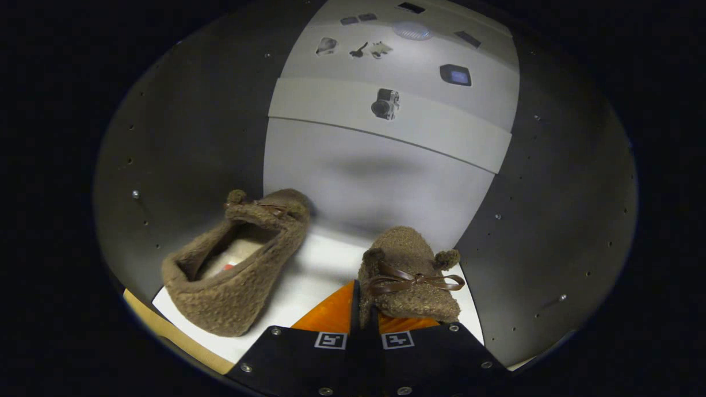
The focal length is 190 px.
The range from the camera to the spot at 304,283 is 17.4 centimetres.
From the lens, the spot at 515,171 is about 16.1 centimetres away.
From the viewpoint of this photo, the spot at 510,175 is 17.2 centimetres away.
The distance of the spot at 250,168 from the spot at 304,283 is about 18.9 centimetres.
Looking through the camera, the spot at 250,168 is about 23.7 centimetres away.
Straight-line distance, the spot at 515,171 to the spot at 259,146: 33.9 centimetres.
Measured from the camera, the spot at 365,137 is 21.9 centimetres away.
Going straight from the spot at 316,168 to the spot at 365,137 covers 8.2 centimetres.
